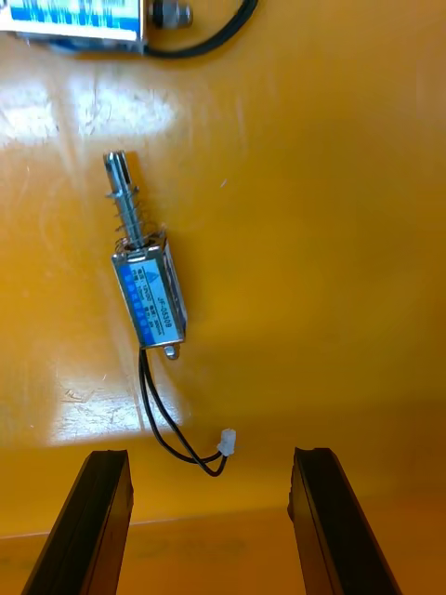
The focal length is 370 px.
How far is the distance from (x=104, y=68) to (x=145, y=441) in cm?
12.5

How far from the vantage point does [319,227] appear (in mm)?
110

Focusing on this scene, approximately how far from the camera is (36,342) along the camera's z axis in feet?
0.398

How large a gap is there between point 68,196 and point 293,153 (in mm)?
64

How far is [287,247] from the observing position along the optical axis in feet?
0.367

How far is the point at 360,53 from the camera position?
0.091 metres

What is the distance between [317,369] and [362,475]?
6.3cm

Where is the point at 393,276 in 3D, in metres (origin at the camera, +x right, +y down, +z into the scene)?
(0.058, -0.004, 0.118)

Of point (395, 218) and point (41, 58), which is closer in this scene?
point (41, 58)

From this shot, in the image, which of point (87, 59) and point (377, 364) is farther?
point (377, 364)

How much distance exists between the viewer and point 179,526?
0.160 meters

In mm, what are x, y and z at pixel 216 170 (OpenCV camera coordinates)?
(1, -33, 101)

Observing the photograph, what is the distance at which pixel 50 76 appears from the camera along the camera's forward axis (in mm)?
90

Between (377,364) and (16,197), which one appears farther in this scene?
(377,364)

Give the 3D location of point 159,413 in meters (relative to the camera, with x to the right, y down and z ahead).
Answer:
(-0.020, 0.047, 0.136)

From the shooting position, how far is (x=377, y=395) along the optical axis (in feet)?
0.452

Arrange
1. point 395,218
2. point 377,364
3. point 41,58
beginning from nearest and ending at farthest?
point 41,58, point 395,218, point 377,364

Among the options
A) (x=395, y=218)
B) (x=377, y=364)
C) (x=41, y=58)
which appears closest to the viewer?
(x=41, y=58)

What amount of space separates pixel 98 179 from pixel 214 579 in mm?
154

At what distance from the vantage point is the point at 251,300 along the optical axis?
4.68 inches

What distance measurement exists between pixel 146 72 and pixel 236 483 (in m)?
0.153

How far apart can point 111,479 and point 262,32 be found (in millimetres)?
117

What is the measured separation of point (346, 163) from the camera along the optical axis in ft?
0.336
